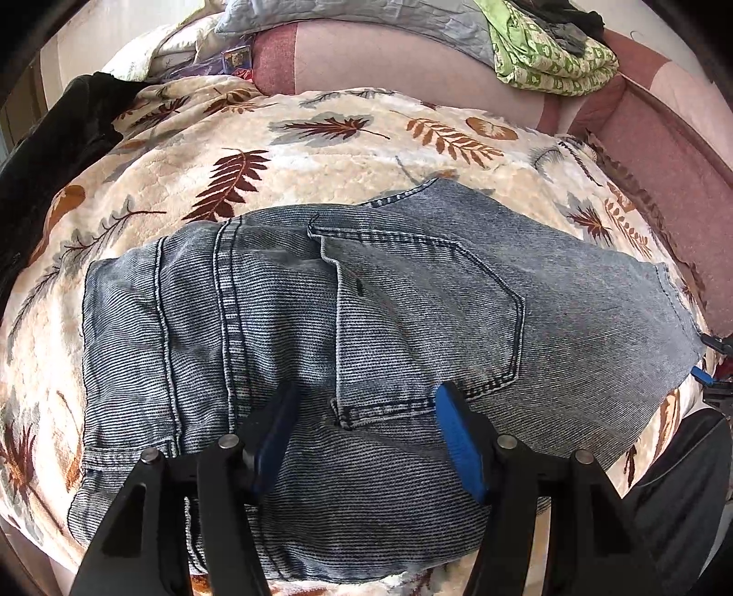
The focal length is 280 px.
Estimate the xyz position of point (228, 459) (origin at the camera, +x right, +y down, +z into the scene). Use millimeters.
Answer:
(-37, 40, 63)

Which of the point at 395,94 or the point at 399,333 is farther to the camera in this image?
the point at 395,94

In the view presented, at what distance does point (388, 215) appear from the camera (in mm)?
172

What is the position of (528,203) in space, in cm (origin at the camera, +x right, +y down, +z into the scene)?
(18.6, -12.5, 26.1)

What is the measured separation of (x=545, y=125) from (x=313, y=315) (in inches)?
32.72

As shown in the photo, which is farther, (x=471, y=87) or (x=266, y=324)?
(x=471, y=87)

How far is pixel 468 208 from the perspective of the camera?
203 millimetres

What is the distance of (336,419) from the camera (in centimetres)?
10.7

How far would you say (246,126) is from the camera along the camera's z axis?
0.962ft

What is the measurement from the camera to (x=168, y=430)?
0.084 m

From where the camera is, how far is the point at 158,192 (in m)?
0.190

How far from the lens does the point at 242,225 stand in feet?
0.440

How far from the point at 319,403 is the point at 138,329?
0.092 meters

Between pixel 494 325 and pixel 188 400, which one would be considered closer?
pixel 188 400

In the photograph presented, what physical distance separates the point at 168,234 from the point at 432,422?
0.221 m

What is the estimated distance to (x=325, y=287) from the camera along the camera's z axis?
0.121 meters

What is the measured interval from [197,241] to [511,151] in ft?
1.465

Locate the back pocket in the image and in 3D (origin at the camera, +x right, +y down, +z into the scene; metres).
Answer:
(425,321), at (0.029, 0.003, 0.132)
